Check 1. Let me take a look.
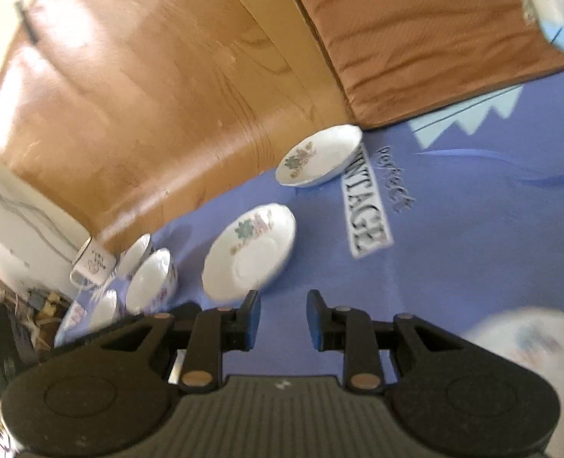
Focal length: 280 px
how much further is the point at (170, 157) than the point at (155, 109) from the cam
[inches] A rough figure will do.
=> Approx. 3 inches.
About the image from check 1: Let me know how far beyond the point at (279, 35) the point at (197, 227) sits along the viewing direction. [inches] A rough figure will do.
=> Approx. 4 inches.
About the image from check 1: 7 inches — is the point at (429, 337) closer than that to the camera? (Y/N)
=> Y.
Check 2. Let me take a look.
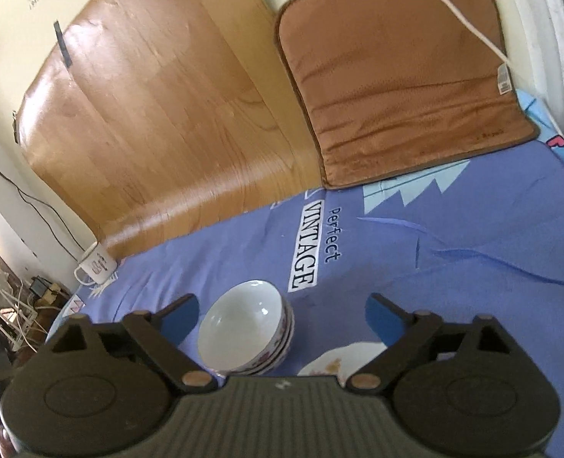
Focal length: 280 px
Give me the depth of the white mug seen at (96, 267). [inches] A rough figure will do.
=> Approx. 24 inches.
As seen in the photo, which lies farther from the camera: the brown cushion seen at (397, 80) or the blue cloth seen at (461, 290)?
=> The brown cushion.
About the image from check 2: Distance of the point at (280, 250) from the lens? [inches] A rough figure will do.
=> Approx. 15 inches.
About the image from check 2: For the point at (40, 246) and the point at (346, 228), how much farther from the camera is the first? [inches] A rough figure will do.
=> Approx. 13 inches.
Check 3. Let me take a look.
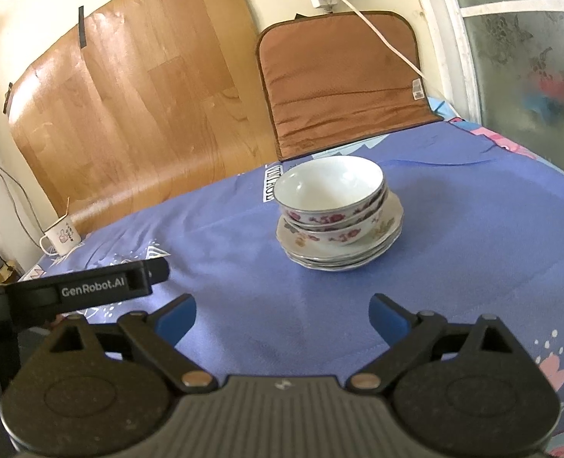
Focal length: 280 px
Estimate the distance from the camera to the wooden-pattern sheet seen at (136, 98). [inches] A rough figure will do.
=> Approx. 22 inches.
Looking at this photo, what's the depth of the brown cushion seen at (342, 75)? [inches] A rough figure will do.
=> Approx. 22 inches.
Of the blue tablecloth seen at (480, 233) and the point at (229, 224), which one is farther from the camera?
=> The point at (229, 224).
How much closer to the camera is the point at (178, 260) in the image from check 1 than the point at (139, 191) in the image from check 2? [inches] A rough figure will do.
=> 9 inches.
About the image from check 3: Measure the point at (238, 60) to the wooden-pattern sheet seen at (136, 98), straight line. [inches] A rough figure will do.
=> Approx. 10 inches.
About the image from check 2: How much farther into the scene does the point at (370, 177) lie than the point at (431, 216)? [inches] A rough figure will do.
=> Approx. 4 inches.
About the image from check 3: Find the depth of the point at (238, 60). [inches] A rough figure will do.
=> Approx. 21 inches.
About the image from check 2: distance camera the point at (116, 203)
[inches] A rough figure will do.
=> Approx. 26 inches.
